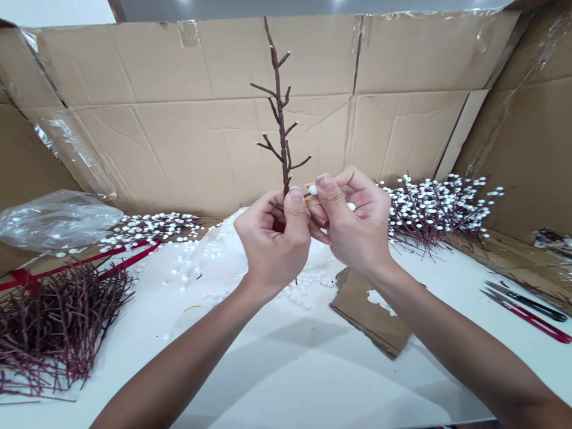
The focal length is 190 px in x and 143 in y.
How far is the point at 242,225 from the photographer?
140 millimetres

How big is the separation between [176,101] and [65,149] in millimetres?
345

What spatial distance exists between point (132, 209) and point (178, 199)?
173 millimetres

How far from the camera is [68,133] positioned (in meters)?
0.475

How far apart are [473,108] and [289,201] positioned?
2.405 ft

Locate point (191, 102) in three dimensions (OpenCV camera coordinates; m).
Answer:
(-0.234, -0.371, 0.469)

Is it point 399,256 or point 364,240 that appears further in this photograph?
point 399,256

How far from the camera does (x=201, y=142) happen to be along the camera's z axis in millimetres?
538

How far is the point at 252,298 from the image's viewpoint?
0.152m

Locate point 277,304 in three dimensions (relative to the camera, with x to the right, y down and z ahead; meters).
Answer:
(-0.014, 0.205, 0.332)

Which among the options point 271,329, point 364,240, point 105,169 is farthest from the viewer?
point 105,169

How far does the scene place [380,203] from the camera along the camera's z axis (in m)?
0.147

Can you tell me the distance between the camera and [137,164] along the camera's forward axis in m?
0.560

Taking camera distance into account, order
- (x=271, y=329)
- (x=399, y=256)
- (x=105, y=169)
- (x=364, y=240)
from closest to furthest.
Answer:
(x=364, y=240) < (x=271, y=329) < (x=399, y=256) < (x=105, y=169)

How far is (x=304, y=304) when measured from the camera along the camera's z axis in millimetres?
329

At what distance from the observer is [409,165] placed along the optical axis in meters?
0.623

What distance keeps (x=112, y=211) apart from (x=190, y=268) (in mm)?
333

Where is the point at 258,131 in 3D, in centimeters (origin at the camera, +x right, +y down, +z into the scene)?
(-7.6, -30.7, 53.1)

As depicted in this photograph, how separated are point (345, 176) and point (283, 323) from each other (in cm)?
30.5

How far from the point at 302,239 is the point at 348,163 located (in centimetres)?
54.5

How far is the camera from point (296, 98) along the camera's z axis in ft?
1.591

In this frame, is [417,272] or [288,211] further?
[417,272]
